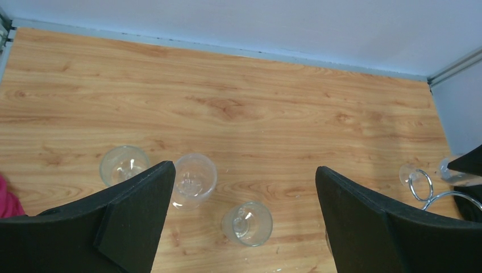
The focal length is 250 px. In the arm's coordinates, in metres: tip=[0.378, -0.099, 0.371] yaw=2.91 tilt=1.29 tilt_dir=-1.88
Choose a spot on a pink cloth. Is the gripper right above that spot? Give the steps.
Pink cloth: pixel (11, 206)
Going straight down, the gripper lands at: (195, 219)
Error right in the image: about -0.289 m
Error up in the image: about 0.006 m
Image right, in the arm's axes = (cos(yaw), sin(yaw)) = (cos(2.91), sin(2.91)) = (-0.973, 0.230)
Image up, in the arm's axes = (-sin(yaw), cos(yaw)) = (-0.230, -0.973)
Move = error right * image right + error up * image up = -0.289 * (-0.973, 0.230) + 0.006 * (-0.230, -0.973) = (0.280, -0.072) m
Goal = tip + move = (0.378, -0.099) + (0.280, -0.072) = (0.658, -0.171) m
Distance to move = sqrt(0.280^2 + (-0.072)^2) = 0.289 m
Lined up (within 0.02 m)? 0.289 >= 0.02, so no
